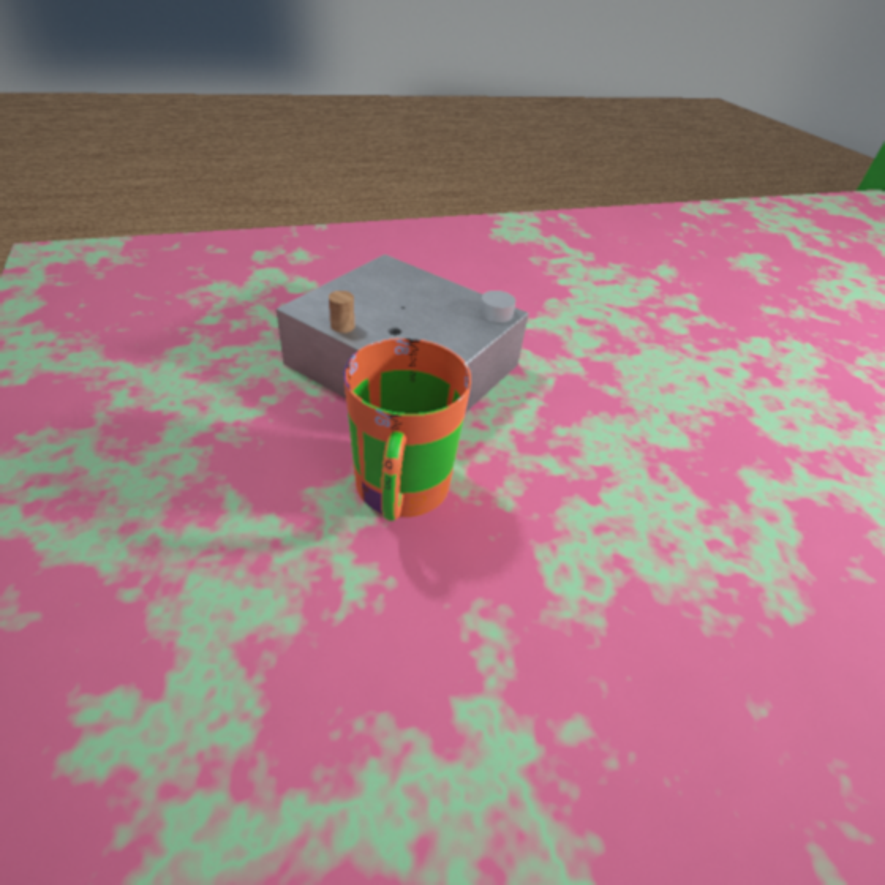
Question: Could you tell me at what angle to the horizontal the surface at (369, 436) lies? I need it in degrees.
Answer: 87 degrees

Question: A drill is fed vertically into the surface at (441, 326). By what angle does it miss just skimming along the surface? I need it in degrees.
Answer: 90 degrees

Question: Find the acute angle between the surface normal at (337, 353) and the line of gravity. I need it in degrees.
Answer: 90 degrees

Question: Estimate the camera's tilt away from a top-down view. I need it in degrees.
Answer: 47 degrees

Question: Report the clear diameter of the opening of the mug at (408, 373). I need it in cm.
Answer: 7.4 centimetres

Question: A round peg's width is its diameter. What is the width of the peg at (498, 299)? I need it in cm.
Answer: 2.8 centimetres

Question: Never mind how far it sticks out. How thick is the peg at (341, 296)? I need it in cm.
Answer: 1.9 centimetres

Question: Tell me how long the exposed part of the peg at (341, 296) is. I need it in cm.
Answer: 2.6 centimetres

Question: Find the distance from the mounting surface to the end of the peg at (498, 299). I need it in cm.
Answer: 1.4 centimetres

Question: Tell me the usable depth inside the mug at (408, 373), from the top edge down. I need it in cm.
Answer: 9.3 centimetres

